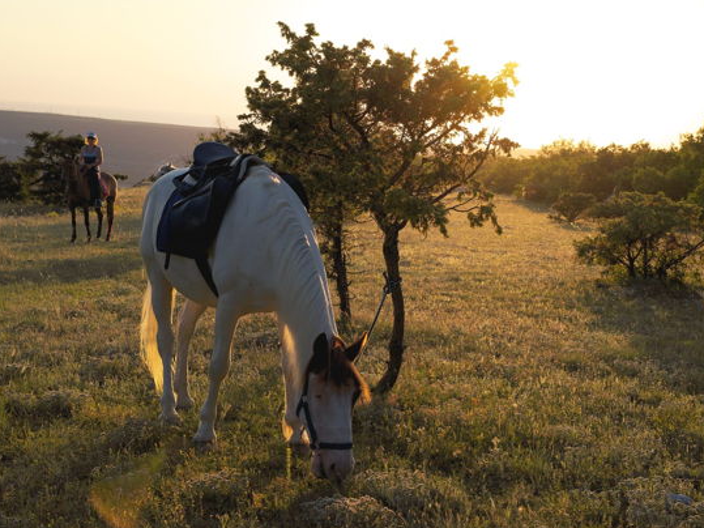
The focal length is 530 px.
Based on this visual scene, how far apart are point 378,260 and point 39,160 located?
21223mm

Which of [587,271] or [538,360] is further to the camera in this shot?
[587,271]

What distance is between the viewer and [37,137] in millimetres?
27452

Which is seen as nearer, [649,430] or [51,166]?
[649,430]

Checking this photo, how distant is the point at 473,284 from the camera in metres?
13.2

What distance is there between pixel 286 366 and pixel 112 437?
1.99m

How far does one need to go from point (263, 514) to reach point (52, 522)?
148 centimetres

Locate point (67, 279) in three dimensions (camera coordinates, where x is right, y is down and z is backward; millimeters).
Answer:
(-6485, 340, -12087)

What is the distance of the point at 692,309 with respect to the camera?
1105 centimetres

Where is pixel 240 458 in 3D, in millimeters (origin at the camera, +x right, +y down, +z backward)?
(-992, 1732, -4769)

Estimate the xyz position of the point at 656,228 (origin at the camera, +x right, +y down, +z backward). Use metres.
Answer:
(7.11, -0.84, -12.59)

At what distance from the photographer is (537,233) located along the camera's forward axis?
82.5ft

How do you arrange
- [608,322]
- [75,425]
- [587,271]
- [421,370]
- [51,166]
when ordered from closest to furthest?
[75,425]
[421,370]
[608,322]
[587,271]
[51,166]

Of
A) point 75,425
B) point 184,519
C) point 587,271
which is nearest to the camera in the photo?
point 184,519

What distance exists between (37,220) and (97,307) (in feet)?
45.8

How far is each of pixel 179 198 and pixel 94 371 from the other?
2786mm

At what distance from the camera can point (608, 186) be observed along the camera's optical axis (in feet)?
135

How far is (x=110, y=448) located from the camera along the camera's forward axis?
15.5ft

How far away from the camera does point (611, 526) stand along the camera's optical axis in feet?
12.9

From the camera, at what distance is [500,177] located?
56.6 metres

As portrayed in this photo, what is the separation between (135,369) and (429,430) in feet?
12.7

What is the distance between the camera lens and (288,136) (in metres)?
6.10

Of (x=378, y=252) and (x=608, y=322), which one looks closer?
(x=608, y=322)
